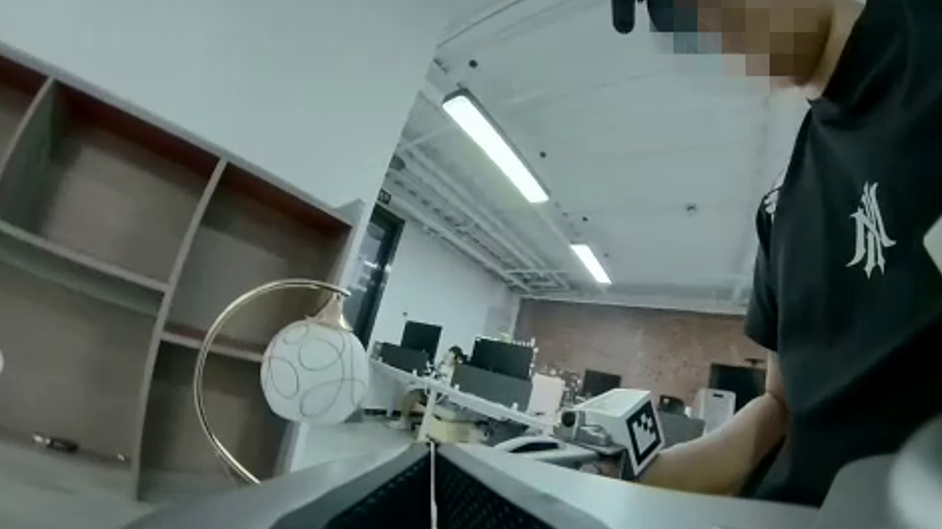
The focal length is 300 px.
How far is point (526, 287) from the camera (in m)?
5.709
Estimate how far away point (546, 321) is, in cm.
553.2
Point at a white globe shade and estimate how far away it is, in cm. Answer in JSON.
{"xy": [315, 373], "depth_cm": 30.3}
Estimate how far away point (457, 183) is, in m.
3.138
